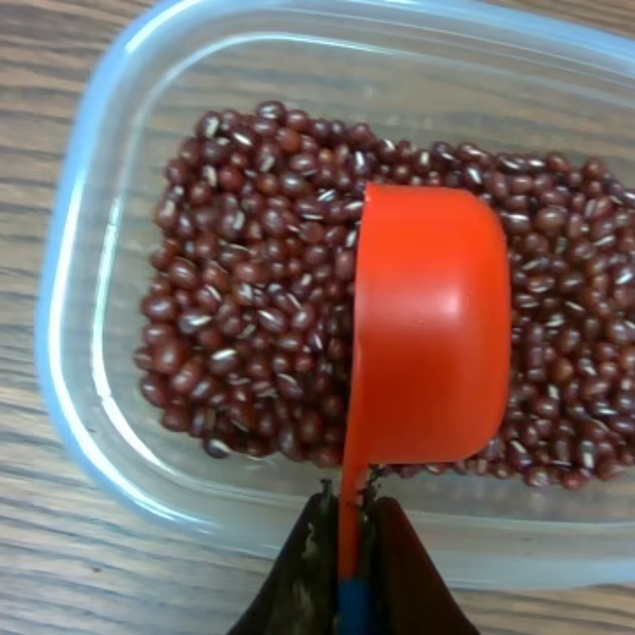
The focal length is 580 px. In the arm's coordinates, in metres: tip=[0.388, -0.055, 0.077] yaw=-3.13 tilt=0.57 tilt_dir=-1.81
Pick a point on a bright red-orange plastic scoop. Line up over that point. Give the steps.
Bright red-orange plastic scoop: at (433, 265)
Going straight down, the gripper lands at: (324, 458)
Offset right in the picture ≈ 0.012 m
Offset up in the picture ≈ 0.044 m
Picture right, in the arm's axes = (cos(yaw), sin(yaw)) = (cos(-3.13), sin(-3.13)) = (-1.000, -0.012)
Picture up, in the arm's axes = (-sin(yaw), cos(yaw)) = (0.012, -1.000)
Move = offset right · picture right + offset up · picture up = 0.012 · (-1.000, -0.012) + 0.044 · (0.012, -1.000) = (-0.011, -0.044) m
New position = tip + move = (0.388, -0.055) + (-0.011, -0.044) = (0.377, -0.099) m
Distance to move = √((-0.011)² + (-0.044)²) = 0.045 m
Lined up to begin with (within 0.02 m)? 0.045 ≥ 0.02, so no
